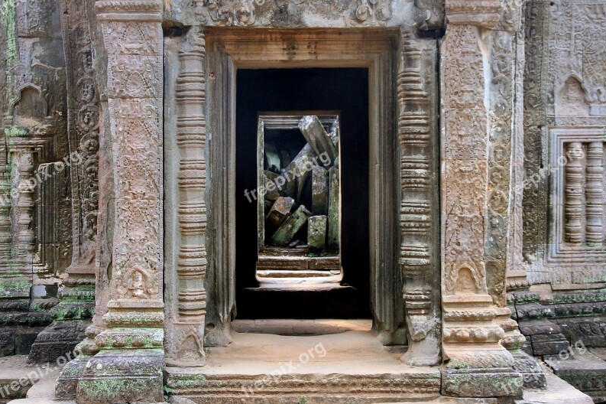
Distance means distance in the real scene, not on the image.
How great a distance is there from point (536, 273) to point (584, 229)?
67 cm

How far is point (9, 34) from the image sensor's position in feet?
20.4

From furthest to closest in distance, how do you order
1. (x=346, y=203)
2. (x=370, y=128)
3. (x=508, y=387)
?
(x=346, y=203) → (x=370, y=128) → (x=508, y=387)

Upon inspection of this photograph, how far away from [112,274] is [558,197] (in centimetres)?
424

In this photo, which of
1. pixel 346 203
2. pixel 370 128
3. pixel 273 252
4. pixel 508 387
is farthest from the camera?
pixel 273 252

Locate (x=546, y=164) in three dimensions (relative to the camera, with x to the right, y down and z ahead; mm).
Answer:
(2351, -359, 6159)

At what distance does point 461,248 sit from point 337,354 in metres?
1.22

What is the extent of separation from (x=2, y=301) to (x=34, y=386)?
178cm

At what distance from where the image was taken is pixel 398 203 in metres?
4.73

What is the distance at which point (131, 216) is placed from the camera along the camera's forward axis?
4368 mm

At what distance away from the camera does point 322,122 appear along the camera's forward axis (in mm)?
15602

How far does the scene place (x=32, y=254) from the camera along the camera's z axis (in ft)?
20.5

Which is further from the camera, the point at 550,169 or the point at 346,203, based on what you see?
the point at 346,203

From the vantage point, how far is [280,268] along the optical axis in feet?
38.4

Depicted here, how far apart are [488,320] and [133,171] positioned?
2.67 m

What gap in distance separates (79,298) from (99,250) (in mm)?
1359

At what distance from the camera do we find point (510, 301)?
19.5 ft

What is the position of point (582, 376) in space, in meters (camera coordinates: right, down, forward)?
(2.46, 1.54, 5.60)

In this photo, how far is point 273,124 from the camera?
1599 cm

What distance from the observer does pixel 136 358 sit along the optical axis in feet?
14.0

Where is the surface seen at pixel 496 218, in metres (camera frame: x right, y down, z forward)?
(1.42, 0.12, 4.67)
